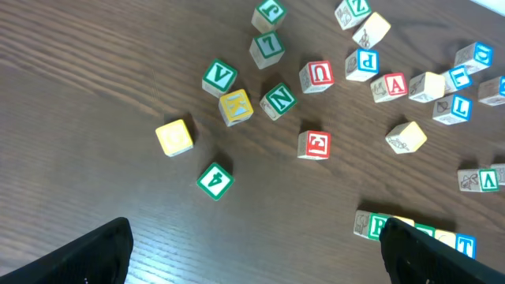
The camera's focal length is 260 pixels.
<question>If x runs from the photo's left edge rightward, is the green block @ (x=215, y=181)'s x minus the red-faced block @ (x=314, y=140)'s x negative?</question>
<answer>yes</answer>
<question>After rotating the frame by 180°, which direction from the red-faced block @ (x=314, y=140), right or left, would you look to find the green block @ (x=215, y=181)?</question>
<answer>right</answer>
